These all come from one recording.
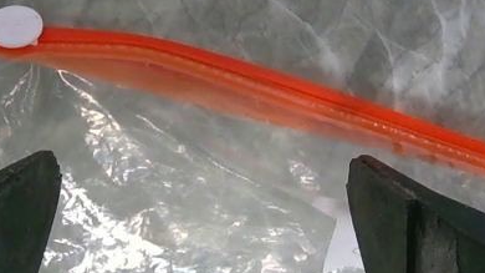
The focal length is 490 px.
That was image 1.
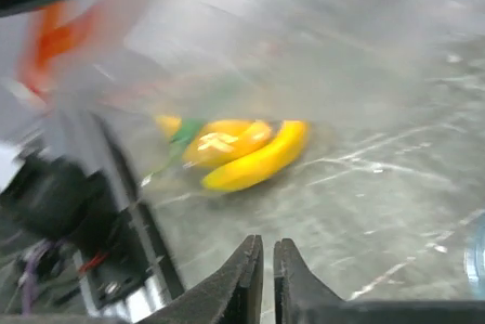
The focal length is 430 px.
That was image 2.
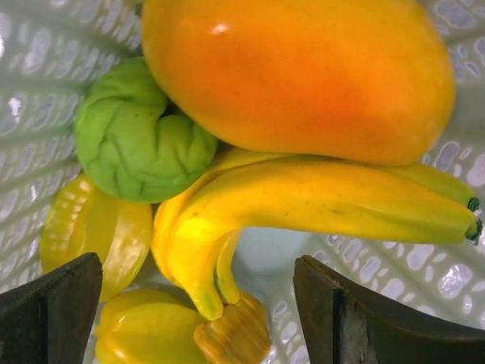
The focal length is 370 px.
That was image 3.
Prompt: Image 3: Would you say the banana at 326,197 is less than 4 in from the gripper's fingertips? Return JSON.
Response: {"result": true}

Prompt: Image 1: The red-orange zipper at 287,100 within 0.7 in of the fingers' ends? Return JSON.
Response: {"result": false}

